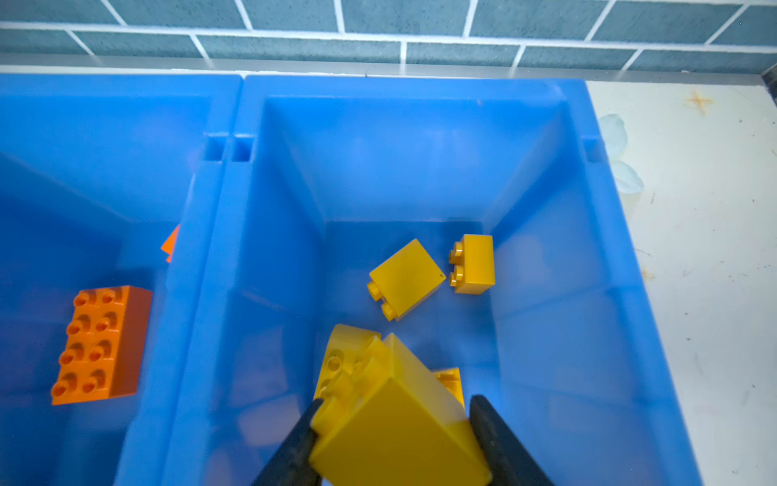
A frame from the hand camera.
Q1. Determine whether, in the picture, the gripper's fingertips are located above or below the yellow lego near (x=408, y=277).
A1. In the picture, the gripper's fingertips are below the yellow lego near (x=408, y=277).

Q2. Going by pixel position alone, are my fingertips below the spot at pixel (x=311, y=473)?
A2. No.

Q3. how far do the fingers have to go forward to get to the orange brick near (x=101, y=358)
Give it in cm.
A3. Still 5.4 centimetres.

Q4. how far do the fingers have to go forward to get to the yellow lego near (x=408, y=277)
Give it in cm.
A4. Still 8.6 centimetres.

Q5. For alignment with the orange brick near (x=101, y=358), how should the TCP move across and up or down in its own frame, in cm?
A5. You'd move 17.3 centimetres to the left and 3.7 centimetres down.

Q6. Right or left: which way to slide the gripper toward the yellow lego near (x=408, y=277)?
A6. Right, that's it.

